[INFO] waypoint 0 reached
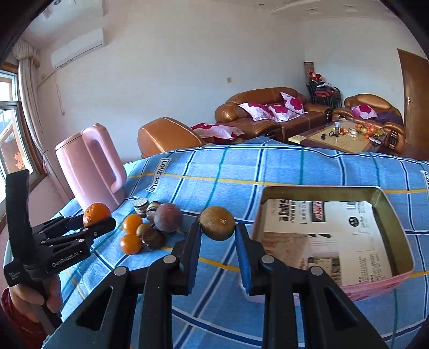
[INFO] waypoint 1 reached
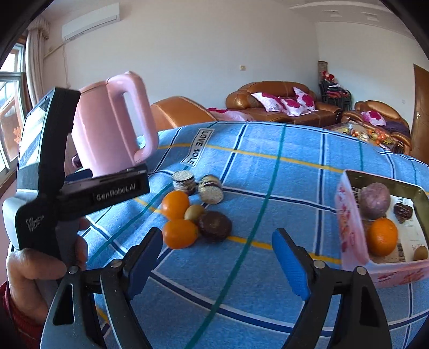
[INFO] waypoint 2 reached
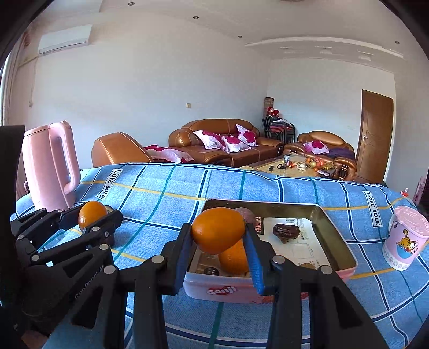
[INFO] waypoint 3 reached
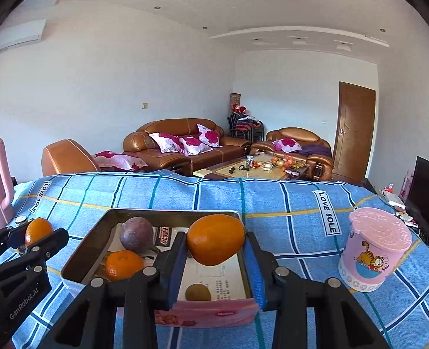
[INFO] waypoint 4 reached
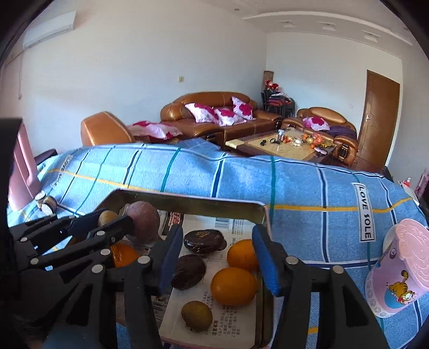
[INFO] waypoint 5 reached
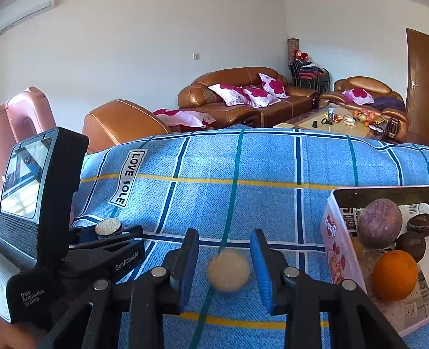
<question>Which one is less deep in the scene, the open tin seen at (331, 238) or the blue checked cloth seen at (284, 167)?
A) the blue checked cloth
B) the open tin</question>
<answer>B)</answer>
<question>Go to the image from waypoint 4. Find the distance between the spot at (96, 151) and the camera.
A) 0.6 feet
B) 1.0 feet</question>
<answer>B)</answer>
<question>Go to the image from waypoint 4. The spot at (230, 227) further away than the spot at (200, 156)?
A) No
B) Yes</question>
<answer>A)</answer>
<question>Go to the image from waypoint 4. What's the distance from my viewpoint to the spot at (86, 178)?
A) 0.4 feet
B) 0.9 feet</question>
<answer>B)</answer>
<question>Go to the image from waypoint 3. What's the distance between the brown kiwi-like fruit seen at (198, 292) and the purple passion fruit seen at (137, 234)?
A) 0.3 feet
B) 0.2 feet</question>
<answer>A)</answer>
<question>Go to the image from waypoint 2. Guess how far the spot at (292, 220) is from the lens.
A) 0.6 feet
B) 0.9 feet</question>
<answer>B)</answer>
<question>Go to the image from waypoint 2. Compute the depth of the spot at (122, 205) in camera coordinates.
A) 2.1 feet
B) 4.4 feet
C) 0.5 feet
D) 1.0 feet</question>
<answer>D)</answer>
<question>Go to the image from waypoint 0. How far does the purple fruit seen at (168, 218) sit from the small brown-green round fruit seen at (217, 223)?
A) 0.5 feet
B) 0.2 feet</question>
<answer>A)</answer>
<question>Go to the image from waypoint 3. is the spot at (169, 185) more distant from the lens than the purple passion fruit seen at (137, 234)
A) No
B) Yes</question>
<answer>B)</answer>
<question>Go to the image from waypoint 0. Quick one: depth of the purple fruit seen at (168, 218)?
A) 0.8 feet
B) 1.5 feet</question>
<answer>A)</answer>
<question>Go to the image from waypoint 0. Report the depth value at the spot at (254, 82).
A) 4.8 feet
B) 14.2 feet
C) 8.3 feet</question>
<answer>C)</answer>
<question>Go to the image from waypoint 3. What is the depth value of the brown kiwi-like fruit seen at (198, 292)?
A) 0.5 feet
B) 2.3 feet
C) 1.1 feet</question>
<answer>A)</answer>
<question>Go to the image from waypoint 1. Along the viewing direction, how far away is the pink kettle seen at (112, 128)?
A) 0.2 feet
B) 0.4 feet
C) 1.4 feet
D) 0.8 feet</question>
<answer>D)</answer>
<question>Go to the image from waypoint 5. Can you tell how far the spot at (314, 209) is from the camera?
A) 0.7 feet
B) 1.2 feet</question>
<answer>A)</answer>
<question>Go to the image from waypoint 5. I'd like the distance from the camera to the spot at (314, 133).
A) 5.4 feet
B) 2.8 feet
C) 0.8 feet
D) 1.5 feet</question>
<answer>C)</answer>
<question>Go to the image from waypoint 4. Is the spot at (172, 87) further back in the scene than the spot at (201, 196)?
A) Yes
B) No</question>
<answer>A)</answer>
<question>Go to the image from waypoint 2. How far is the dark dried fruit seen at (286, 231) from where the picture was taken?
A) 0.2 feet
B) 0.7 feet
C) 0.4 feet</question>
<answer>B)</answer>
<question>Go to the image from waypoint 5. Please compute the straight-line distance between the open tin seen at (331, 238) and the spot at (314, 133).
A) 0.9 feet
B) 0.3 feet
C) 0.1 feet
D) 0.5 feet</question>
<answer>D)</answer>
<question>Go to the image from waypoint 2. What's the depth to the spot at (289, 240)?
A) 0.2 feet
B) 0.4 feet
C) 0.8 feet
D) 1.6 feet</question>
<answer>C)</answer>
